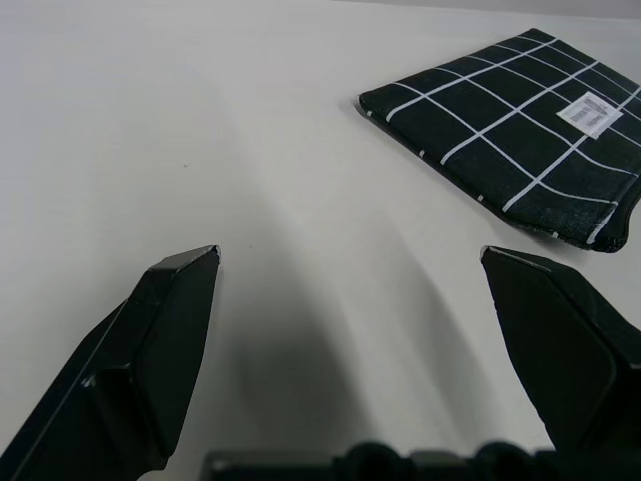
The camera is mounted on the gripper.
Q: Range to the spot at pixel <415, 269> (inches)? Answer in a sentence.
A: The camera sees the spot at pixel <415, 269> at a depth of 6 in.
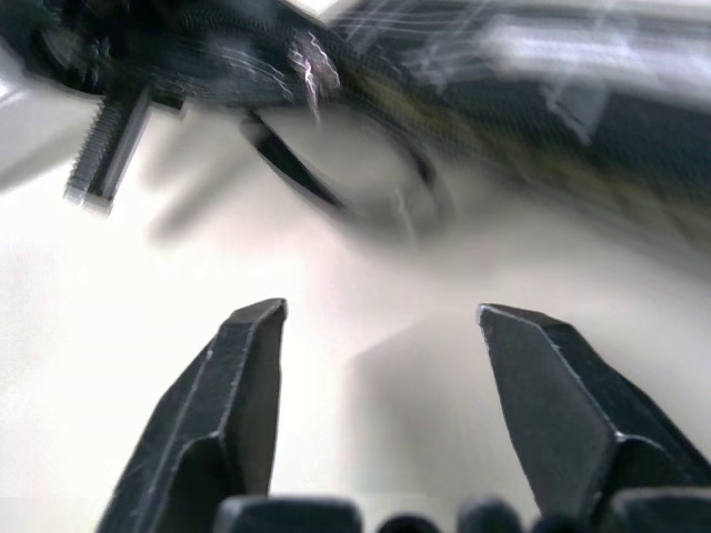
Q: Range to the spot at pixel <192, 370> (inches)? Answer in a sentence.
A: The camera sees the spot at pixel <192, 370> at a depth of 3 in.
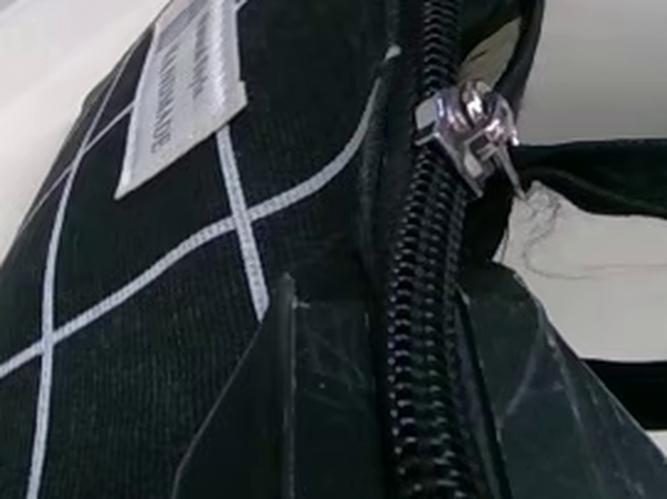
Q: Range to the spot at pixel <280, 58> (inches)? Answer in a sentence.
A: The camera sees the spot at pixel <280, 58> at a depth of 5 in.
